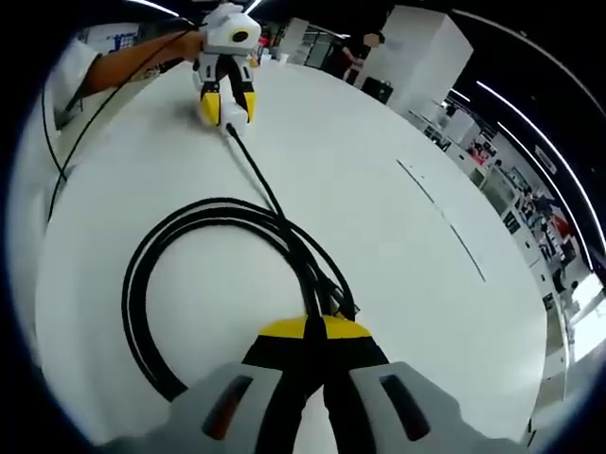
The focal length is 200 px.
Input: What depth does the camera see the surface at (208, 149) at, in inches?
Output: 8.0 in
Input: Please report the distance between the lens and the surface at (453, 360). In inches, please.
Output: 5.2 in
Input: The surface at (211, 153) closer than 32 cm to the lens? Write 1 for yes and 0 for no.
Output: 1
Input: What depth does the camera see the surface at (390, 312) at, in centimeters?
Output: 15.1 cm
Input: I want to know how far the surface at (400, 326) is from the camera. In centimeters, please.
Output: 14.5 cm
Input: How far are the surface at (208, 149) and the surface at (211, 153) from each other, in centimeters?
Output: 1.0 cm
